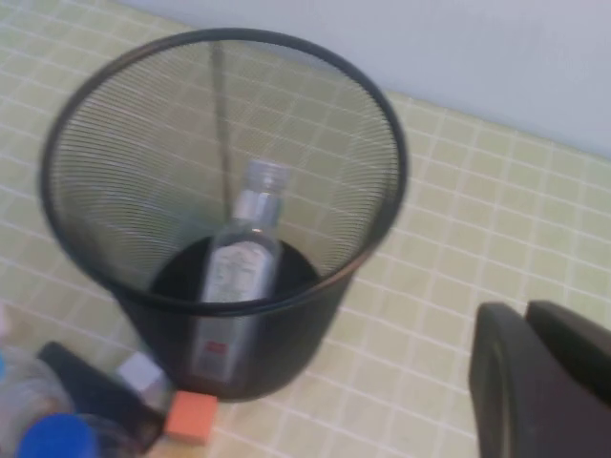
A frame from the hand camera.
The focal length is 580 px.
Comparing pixel (105, 83) with pixel (444, 42), the object at greater depth is pixel (444, 42).
The camera sees pixel (165, 51) at a depth of 45.4 centimeters.
Pixel (40, 340) sits deeper in the scene than pixel (134, 102), by 11.9 centimeters.
Pixel (424, 278) lies at roughly 63.5 centimeters from the camera.
Along the camera's viewing axis, pixel (498, 149) is 73.6 centimeters out.
